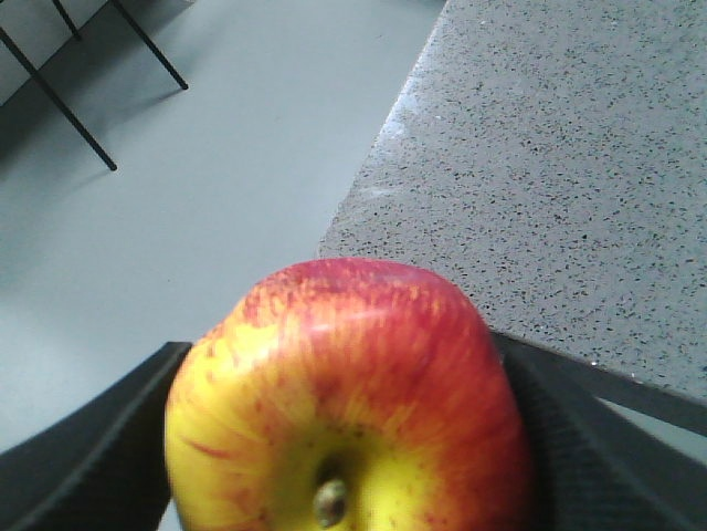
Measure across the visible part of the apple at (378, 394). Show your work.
Actual size ≈ 6.0 cm
Edge pixels: (169, 394), (512, 394)
Apparent size = 512 - 169 = 343 px
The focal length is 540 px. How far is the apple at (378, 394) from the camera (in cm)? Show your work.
Distance = focal length · actual size / apparent size = 540 · 6.0 / 343 = 9.4 cm
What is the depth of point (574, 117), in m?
0.373
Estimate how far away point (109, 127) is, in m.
1.644
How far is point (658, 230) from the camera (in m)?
0.320
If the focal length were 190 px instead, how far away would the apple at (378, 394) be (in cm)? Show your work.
Distance = focal length · actual size / apparent size = 190 · 6.0 / 343 = 3.3 cm
